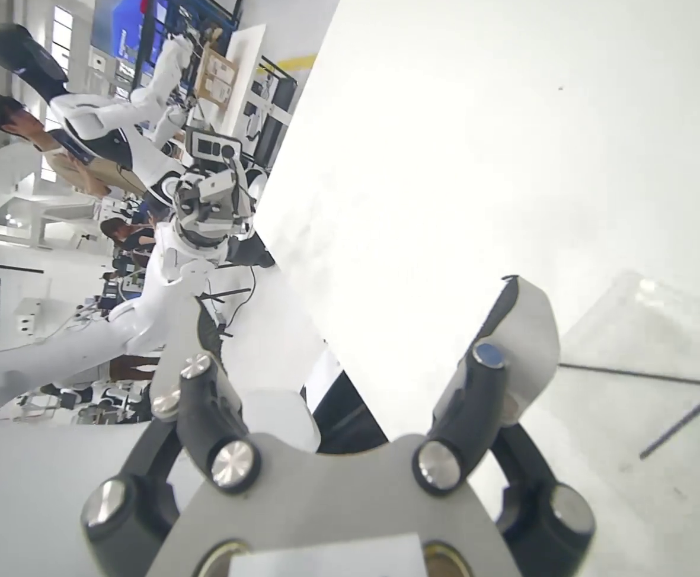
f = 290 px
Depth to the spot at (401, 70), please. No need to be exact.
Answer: The spot at (401, 70) sits about 36 centimeters away.
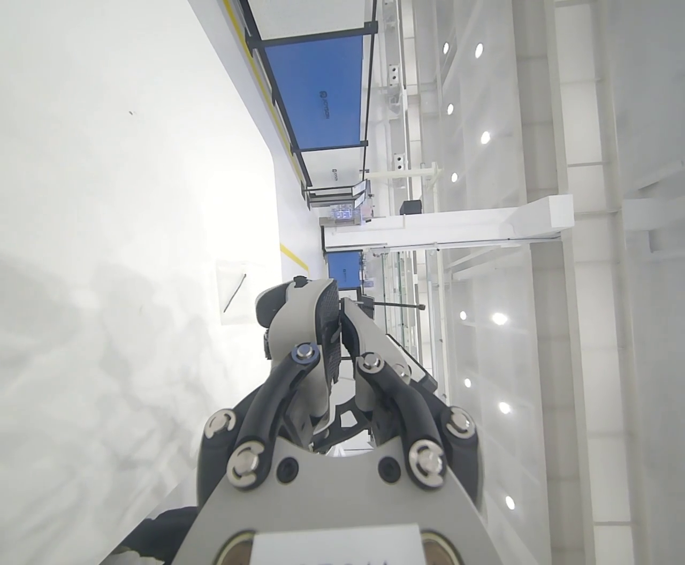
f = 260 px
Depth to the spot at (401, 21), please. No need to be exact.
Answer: The spot at (401, 21) sits about 434 centimeters away.
